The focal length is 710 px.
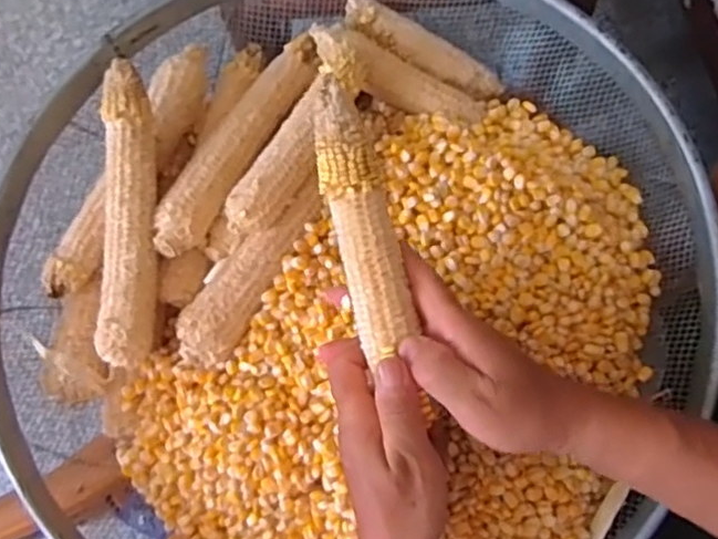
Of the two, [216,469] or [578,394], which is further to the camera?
[216,469]

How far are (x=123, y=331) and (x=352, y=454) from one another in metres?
0.195

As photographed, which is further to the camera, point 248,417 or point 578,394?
point 248,417

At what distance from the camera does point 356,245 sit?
1.366 feet

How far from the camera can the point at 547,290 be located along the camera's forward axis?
19.64 inches

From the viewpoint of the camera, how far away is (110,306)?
499 millimetres

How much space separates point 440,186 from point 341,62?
0.367 ft

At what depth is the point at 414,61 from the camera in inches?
21.85

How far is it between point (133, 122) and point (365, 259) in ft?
0.659

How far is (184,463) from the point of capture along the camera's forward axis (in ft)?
1.658

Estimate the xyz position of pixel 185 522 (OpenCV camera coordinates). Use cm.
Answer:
(-12.5, 18.4, 50.8)

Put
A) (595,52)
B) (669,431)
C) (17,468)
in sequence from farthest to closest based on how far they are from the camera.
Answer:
(595,52) → (17,468) → (669,431)

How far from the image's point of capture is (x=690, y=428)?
39.9cm

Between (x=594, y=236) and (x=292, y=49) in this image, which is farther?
(x=292, y=49)

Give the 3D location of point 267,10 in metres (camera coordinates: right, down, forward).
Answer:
(-0.089, -0.252, 0.723)

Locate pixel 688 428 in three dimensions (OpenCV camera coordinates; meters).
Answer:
(0.191, 0.092, 0.399)

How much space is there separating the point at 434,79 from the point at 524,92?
74 millimetres

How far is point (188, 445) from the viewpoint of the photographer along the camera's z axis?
0.505 meters

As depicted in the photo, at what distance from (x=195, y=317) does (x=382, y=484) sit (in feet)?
0.628

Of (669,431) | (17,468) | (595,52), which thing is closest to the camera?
(669,431)

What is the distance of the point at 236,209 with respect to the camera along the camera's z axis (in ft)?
1.613

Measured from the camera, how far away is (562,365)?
482 mm

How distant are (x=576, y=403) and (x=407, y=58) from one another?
0.979 feet
